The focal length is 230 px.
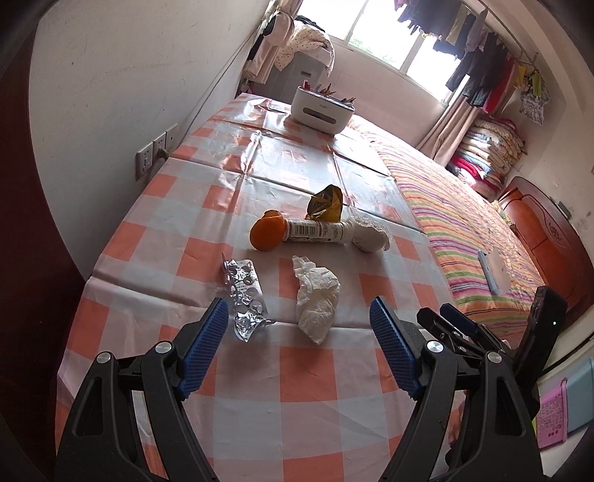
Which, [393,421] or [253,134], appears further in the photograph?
[253,134]

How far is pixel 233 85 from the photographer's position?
1.131m

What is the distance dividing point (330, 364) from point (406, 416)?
0.118m

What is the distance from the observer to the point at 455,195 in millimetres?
968

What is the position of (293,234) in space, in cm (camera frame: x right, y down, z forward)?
(-0.6, -1.2, 28.7)

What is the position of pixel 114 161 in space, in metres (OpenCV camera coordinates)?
(-0.431, -0.194, 0.380)

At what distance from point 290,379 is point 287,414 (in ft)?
0.115

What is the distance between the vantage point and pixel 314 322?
20.9 cm

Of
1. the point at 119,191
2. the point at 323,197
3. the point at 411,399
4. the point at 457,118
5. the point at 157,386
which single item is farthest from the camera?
the point at 457,118

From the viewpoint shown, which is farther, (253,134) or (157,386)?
(253,134)

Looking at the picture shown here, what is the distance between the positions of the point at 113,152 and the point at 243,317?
1.616 feet

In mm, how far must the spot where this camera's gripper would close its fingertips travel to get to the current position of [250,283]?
112

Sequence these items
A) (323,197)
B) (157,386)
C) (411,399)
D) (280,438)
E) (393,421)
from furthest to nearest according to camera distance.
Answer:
1. (323,197)
2. (411,399)
3. (393,421)
4. (280,438)
5. (157,386)

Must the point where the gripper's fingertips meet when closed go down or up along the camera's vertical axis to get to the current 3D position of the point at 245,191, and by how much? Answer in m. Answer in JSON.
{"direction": "up", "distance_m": 0.116}

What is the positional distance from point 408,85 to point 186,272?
300.7cm

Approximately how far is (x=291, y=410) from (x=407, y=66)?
3107 millimetres

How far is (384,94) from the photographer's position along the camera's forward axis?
2.133m

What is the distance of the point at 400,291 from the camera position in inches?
12.57

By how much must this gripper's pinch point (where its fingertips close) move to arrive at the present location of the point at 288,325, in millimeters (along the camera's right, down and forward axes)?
(-9, 47, 91)

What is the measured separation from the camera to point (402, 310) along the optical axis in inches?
11.58

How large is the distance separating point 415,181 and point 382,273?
60.6 cm

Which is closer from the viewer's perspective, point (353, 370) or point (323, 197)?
point (353, 370)

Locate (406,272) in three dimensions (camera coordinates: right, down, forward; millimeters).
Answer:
(185, 48, 357)

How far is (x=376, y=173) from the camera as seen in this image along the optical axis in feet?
2.055

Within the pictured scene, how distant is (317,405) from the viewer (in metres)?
0.172

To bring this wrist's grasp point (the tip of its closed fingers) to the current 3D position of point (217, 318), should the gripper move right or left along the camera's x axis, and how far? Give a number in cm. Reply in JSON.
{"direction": "left", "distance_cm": 4.0}

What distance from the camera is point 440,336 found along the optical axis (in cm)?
16.8
